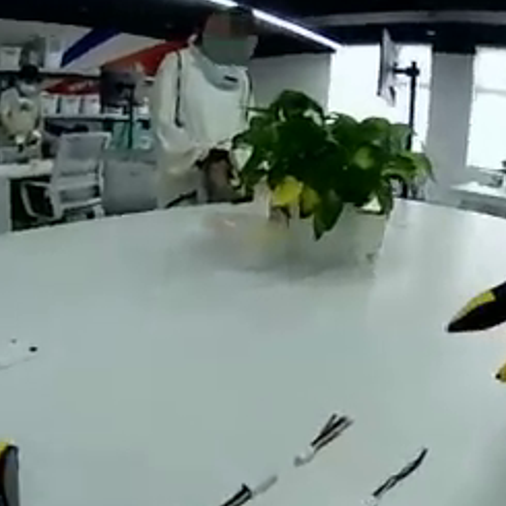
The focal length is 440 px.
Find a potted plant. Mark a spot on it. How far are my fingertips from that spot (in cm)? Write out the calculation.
Where the fingertips would meet: at (267, 421), depth ≈ 12.4 cm
Potted plant: at (329, 172), depth ≈ 75.0 cm
Forward = object depth − fingertip depth = 75.0 − 12.4 = 62.6 cm
Right of the fingertips ≈ 9.7 cm
Down from the fingertips ≈ -19.1 cm
Distance = √(forward² + right² + down²) = √(62.6² + 9.7² + (-19.1)²) = 66.2 cm
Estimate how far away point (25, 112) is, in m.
3.740
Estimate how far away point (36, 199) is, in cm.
278.4
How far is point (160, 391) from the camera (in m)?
0.390
